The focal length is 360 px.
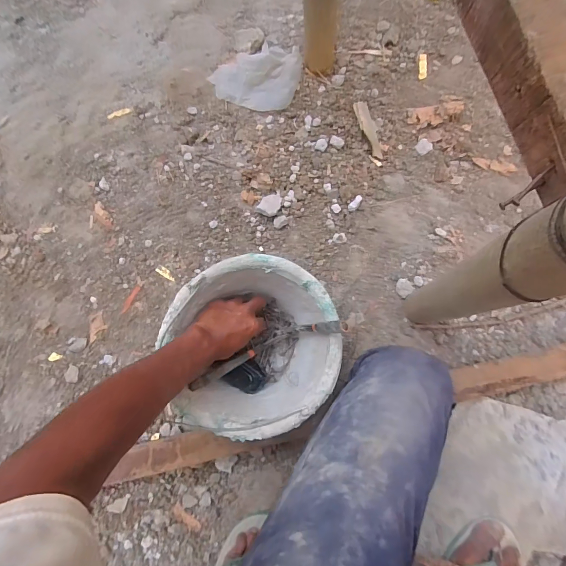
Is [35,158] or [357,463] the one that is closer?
[357,463]

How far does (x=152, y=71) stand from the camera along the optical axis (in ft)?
2.46

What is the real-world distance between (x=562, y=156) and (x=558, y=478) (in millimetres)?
583

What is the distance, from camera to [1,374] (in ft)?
2.22

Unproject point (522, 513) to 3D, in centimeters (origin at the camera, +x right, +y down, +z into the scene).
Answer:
(38.9, 37.6, 58.5)

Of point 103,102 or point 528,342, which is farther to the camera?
point 103,102

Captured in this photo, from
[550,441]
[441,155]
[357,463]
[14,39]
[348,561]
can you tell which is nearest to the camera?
[348,561]

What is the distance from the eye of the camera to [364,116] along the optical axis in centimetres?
71.5

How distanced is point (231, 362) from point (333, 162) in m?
0.44

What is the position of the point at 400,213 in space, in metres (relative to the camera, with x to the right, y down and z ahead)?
(0.229, -0.134, 0.697)

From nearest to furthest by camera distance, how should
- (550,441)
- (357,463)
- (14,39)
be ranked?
(357,463), (550,441), (14,39)

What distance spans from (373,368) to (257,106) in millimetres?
572

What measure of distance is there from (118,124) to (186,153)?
6.12 inches

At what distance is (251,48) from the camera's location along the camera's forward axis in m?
0.76

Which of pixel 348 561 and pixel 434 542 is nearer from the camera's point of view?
pixel 348 561

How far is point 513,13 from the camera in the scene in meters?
0.26

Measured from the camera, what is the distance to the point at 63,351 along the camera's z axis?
683 millimetres

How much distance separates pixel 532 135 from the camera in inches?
10.61

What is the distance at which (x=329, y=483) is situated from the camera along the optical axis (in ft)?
1.35

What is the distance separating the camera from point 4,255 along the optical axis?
2.356 ft

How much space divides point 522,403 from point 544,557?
247 millimetres

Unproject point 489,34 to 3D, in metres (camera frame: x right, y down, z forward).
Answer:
(0.163, -0.196, 0.284)

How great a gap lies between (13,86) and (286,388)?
84.8cm
